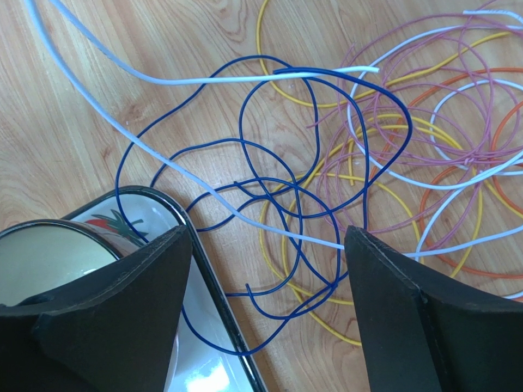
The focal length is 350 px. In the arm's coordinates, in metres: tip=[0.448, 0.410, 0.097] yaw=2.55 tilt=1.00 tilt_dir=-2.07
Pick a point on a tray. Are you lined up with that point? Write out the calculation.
Tray: pixel (210, 371)
Going straight down, the gripper lands at: (285, 234)
Gap right in the picture ≈ -0.049 m
Gap up in the picture ≈ -0.086 m
Picture right, in the arm's axes = (cos(yaw), sin(yaw)) = (cos(2.55), sin(2.55)) = (-0.830, 0.558)
Picture up, in the arm's axes = (-sin(yaw), cos(yaw)) = (-0.558, -0.830)
Move = gap right * picture right + gap up * picture up = -0.049 * (-0.830, 0.558) + (-0.086) * (-0.558, -0.830) = (0.089, 0.044) m
New position = tip + move = (0.448, 0.410) + (0.089, 0.044) = (0.537, 0.454) m
Length of the move = sqrt(0.089^2 + 0.044^2) = 0.099 m
Lined up (within 0.02 m)? 0.099 >= 0.02, so no
